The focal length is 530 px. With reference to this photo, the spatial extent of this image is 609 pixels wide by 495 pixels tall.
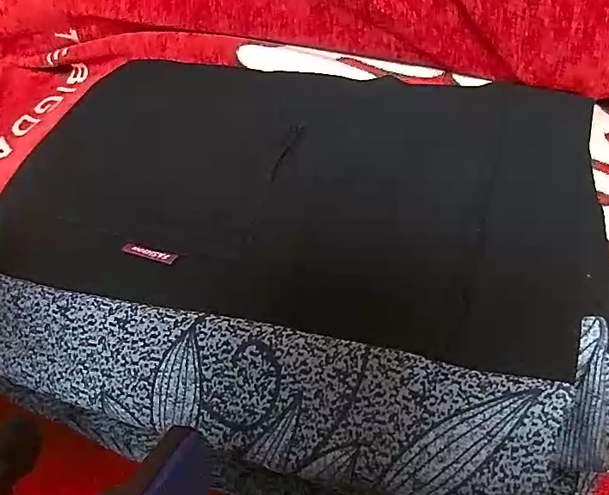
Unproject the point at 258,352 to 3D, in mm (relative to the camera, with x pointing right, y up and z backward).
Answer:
(-14, -30, -152)

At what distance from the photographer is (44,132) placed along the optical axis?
388 mm

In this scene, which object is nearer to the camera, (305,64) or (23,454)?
(23,454)

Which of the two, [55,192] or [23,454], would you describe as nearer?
[23,454]

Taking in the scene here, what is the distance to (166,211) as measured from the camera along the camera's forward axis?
0.20 metres

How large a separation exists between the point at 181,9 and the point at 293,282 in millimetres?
290

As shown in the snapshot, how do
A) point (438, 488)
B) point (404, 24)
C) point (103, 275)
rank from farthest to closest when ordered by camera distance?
point (404, 24)
point (103, 275)
point (438, 488)

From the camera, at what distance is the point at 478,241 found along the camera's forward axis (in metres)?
0.17

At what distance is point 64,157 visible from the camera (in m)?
0.24

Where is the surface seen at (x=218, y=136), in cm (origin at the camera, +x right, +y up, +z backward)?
(-3.9, 4.8, -22.9)

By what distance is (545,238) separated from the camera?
168mm

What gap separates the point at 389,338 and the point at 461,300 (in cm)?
2.6

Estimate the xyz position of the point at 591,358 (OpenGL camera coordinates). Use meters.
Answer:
(0.082, -0.032, -0.133)

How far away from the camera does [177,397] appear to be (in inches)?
5.93

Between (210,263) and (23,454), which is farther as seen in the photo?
(210,263)

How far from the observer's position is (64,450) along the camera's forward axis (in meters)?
0.20

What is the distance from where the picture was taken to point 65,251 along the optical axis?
18.8 cm

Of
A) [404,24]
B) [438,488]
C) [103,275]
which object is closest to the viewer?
[438,488]

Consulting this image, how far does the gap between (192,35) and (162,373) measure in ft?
1.00

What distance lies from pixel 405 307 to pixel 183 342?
2.69 inches

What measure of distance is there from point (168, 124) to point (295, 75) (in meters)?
0.07

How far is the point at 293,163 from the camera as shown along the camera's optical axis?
20.9cm

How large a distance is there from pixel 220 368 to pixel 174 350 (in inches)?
0.62
